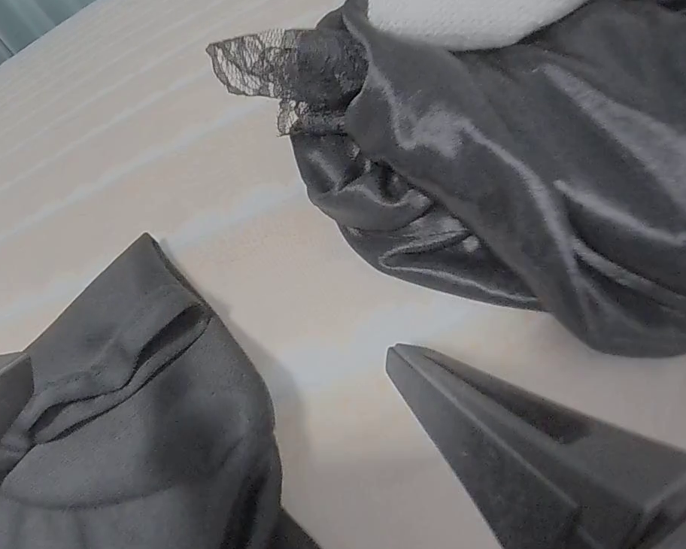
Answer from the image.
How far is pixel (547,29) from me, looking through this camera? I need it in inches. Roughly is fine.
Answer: 4 inches
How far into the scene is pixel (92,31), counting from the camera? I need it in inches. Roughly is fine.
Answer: 19 inches
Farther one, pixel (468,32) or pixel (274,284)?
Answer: pixel (274,284)
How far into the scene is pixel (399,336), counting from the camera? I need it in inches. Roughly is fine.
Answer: 5 inches
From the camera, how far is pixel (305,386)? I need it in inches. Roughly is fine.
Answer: 5 inches
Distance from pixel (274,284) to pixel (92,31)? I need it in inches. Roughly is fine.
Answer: 27 inches
